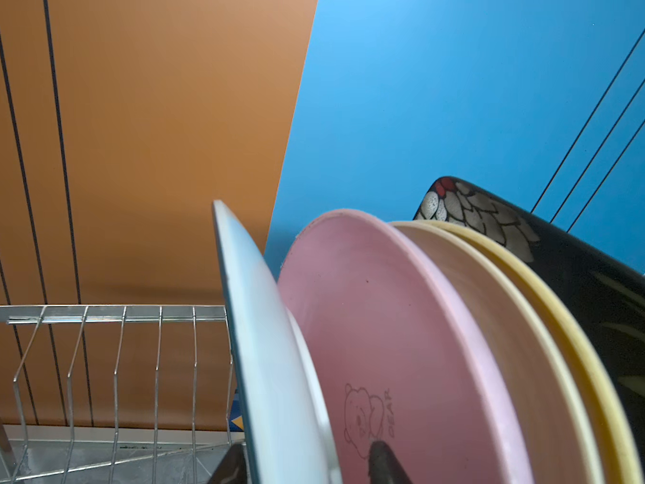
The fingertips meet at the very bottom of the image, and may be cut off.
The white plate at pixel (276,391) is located 3.0 centimeters from the end effector's fingertips.
